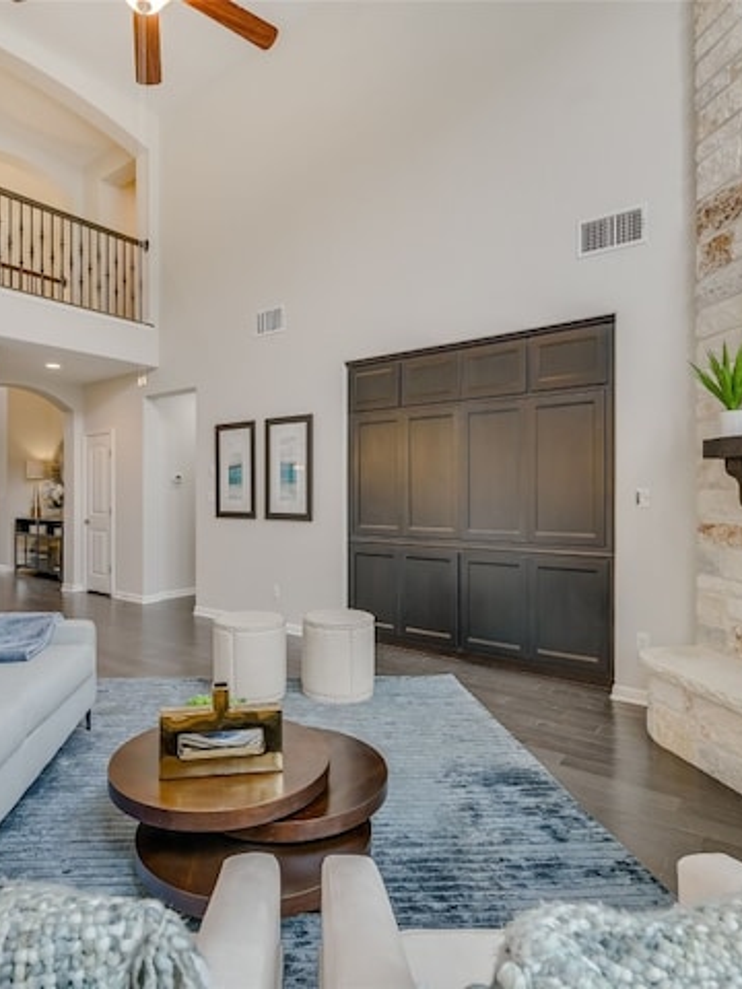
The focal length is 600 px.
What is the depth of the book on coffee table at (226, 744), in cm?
197.6
